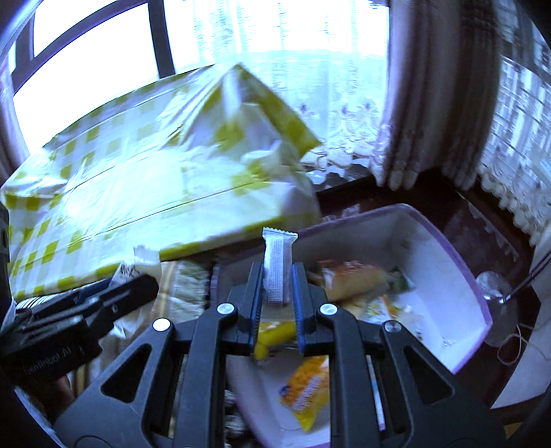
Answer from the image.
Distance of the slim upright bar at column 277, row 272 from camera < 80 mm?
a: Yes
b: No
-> b
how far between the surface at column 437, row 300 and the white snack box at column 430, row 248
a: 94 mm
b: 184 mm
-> a
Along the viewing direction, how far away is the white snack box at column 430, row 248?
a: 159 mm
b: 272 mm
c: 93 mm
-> b
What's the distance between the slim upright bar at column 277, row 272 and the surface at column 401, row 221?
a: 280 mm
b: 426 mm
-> a
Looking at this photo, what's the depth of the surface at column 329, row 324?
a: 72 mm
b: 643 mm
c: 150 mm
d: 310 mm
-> a
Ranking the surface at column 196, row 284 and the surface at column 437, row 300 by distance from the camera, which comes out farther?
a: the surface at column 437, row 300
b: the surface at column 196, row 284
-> a
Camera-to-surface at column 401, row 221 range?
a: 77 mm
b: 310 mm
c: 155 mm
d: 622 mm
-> b
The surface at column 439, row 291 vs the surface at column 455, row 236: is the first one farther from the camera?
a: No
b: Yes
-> a
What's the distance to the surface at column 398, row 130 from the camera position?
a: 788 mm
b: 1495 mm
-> a
